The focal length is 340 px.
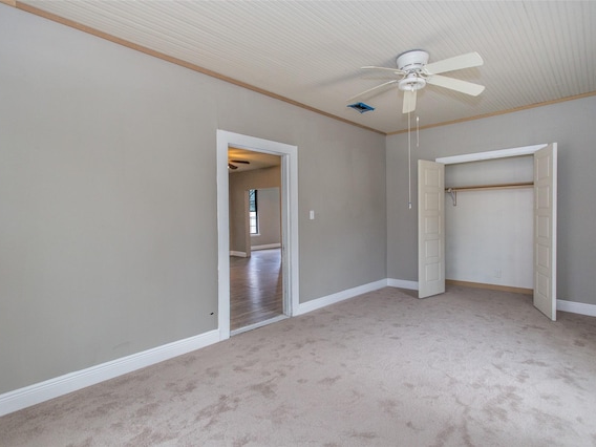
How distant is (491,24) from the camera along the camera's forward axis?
2.53 meters

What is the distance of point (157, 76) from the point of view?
2979mm

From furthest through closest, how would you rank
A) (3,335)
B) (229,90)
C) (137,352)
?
1. (229,90)
2. (137,352)
3. (3,335)

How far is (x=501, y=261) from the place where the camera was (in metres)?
5.21

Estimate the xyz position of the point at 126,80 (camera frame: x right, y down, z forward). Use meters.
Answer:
(-1.39, -1.16, 2.79)

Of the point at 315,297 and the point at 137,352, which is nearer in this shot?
the point at 137,352

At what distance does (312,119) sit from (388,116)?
44.9 inches

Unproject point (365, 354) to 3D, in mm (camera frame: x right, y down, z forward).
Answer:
(603, 1163, 3030)

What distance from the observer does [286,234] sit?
4.23 metres

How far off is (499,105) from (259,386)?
14.5 feet

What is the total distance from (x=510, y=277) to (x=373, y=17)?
445 cm

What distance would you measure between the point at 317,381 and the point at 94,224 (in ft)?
6.73

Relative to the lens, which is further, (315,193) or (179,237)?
(315,193)

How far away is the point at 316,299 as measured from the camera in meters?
4.53

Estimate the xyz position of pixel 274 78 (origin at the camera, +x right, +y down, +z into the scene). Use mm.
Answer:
(-241, -1484, 3497)

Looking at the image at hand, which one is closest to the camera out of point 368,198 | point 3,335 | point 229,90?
point 3,335

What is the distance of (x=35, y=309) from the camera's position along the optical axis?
2338 millimetres

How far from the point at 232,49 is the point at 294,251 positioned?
2314 mm

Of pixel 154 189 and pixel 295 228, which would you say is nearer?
pixel 154 189

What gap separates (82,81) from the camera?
255 cm

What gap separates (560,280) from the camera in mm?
4307

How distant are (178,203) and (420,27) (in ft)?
8.00

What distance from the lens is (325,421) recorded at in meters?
2.06
